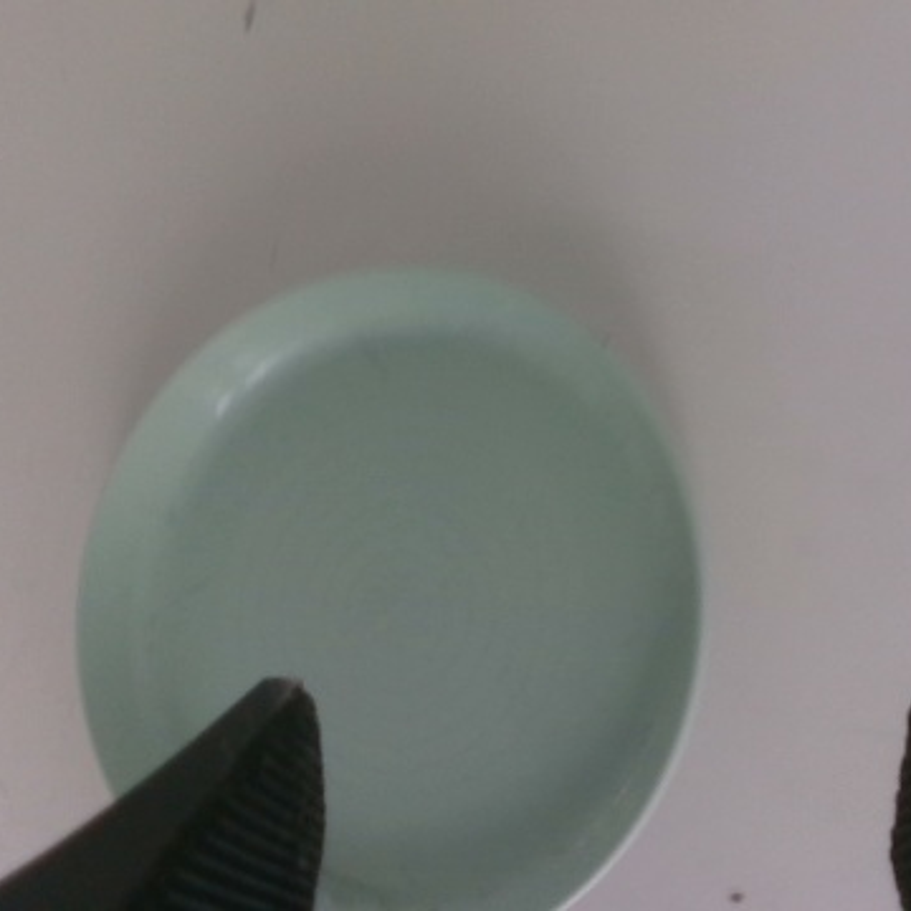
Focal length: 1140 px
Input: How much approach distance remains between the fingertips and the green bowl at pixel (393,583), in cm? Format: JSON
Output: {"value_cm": 19.0}
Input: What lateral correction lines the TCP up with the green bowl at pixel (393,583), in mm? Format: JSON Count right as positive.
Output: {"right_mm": -50}
